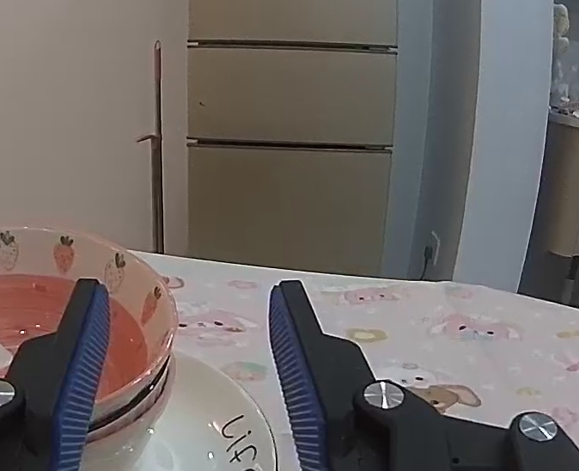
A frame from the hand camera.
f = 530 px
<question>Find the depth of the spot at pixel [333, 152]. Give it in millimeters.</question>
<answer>Depth: 1293 millimeters.</answer>
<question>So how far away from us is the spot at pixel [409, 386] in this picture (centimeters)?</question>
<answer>About 36.0 centimeters from the camera.</answer>
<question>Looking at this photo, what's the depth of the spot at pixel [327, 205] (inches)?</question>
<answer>It's roughly 52.8 inches from the lens.</answer>
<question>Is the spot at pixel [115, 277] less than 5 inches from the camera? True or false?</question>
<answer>False</answer>
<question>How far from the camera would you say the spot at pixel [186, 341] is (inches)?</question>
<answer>Somewhere near 15.7 inches.</answer>
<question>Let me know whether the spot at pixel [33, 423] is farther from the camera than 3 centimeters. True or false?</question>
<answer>True</answer>
